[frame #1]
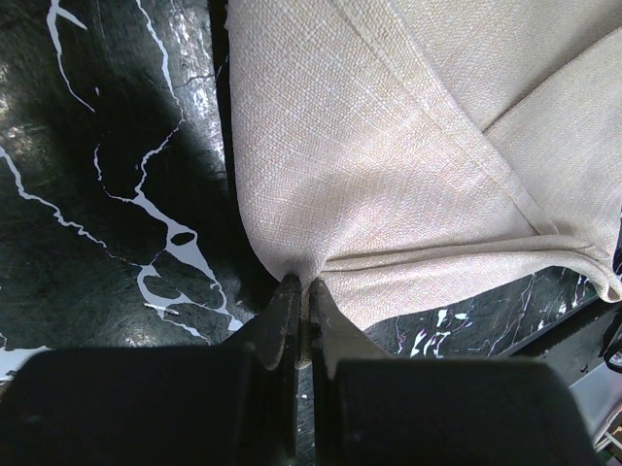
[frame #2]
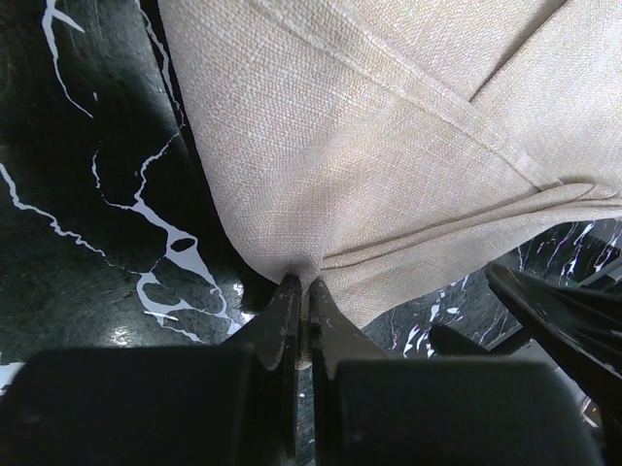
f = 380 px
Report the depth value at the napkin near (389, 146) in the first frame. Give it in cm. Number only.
14.3
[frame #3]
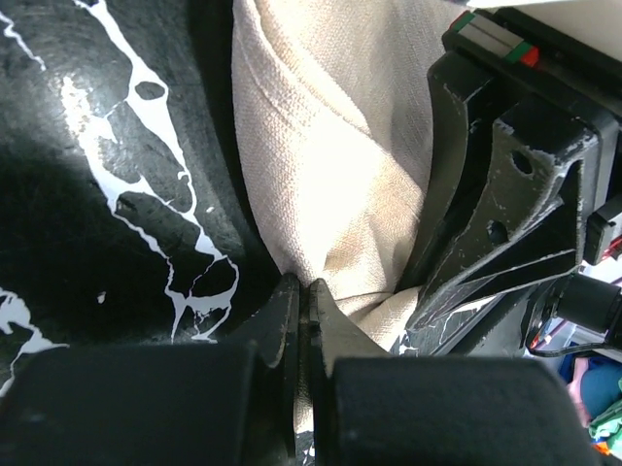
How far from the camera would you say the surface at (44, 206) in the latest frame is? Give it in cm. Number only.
8.8
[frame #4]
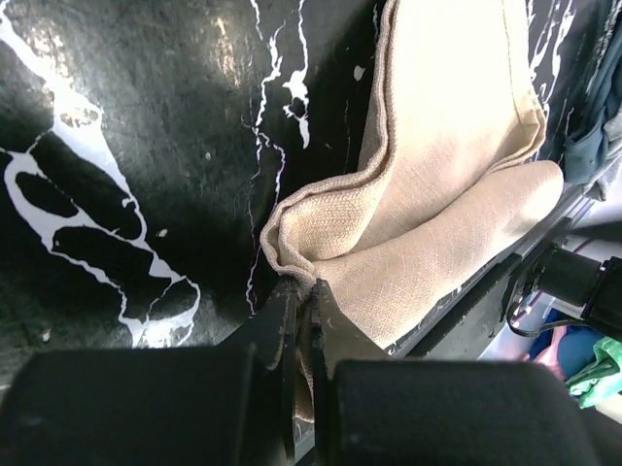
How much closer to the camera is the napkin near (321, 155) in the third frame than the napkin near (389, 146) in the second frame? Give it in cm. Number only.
2.0
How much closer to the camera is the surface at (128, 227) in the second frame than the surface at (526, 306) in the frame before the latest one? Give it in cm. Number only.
32.0
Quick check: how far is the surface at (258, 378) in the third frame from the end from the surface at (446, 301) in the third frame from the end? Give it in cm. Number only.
21.5
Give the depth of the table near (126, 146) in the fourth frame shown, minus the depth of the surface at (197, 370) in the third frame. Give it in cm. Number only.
5.6
